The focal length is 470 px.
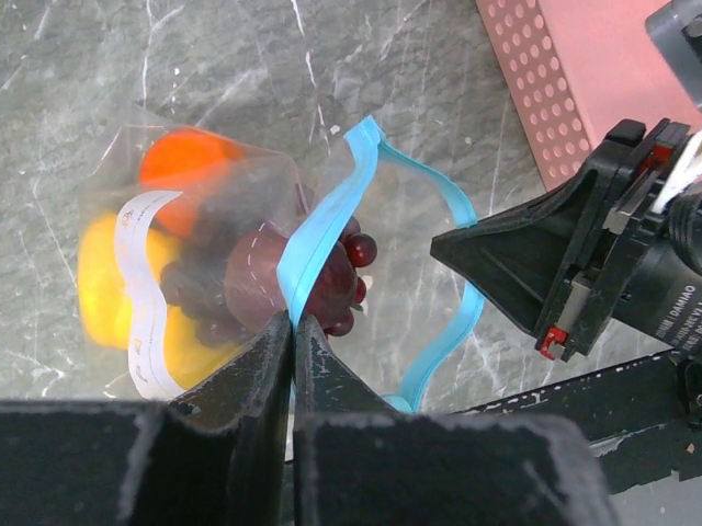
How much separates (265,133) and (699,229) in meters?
0.280

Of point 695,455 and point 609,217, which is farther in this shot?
point 695,455

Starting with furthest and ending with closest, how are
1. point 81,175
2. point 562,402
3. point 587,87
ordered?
point 562,402 → point 587,87 → point 81,175

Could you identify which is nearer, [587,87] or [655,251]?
[655,251]

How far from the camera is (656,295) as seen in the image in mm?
197

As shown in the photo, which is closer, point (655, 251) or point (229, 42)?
point (655, 251)

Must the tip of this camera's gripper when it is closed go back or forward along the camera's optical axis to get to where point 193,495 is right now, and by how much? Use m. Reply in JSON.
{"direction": "back", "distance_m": 0.104}

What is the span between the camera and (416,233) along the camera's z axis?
39.6 cm

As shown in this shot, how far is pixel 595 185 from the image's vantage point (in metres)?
0.192

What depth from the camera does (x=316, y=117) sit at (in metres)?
0.373

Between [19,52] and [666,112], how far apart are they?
1.689 ft

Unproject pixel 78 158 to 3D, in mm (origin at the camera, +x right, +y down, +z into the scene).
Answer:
(-204, -79, 338)

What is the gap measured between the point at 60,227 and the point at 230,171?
149mm

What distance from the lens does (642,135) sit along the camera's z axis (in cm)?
20.8

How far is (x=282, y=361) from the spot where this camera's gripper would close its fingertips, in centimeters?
4.2

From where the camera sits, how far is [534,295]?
0.242 meters

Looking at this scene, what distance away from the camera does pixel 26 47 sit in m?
0.326

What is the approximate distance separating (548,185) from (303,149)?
206 mm

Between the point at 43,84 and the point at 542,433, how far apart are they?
16.04 inches

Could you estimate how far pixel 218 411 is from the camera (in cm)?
7.3

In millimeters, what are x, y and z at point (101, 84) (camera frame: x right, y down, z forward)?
(-186, -133, 339)

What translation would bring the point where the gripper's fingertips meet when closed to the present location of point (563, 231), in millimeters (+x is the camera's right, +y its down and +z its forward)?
(112, -32, 70)

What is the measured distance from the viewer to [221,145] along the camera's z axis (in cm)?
31.1

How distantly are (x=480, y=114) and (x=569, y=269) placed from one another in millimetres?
222

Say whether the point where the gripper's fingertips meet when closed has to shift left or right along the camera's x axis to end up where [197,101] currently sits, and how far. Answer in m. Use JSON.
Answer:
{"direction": "left", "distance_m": 0.099}

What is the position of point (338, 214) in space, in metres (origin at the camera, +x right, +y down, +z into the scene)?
(-0.004, -0.016, 0.153)

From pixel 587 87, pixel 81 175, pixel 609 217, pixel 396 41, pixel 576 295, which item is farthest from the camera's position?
pixel 587 87
